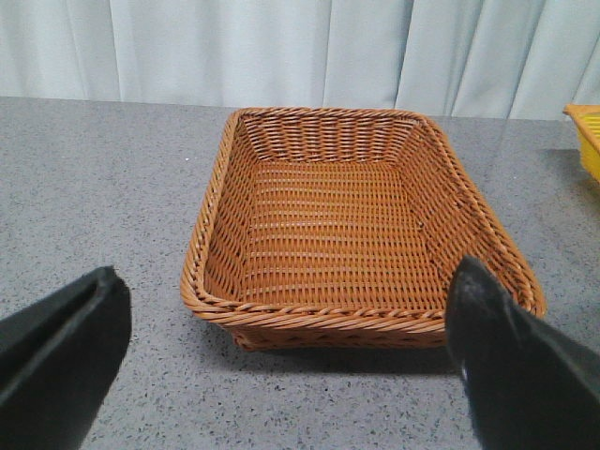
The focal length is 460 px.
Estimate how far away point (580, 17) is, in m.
0.662
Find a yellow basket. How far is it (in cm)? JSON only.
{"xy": [586, 114], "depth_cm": 56.6}
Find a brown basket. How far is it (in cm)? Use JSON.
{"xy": [340, 219], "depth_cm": 46.5}
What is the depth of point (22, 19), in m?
0.644
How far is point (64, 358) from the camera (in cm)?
7.4
